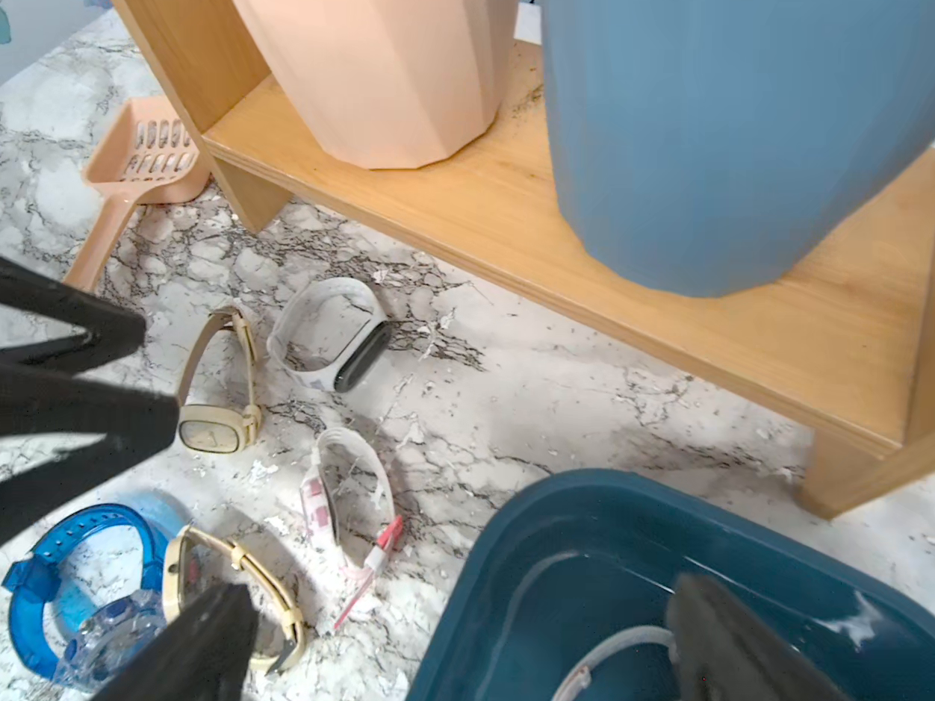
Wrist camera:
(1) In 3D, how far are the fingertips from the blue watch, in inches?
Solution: 9.4 inches
